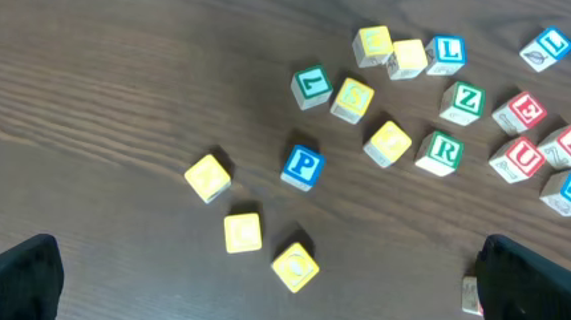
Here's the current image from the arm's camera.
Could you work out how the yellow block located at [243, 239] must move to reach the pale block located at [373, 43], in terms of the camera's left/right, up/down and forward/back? Right: 5.1 in; up: 7.0 in; forward: 2.7 in
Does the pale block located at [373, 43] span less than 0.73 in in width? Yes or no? No
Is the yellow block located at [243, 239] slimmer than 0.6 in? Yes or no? No
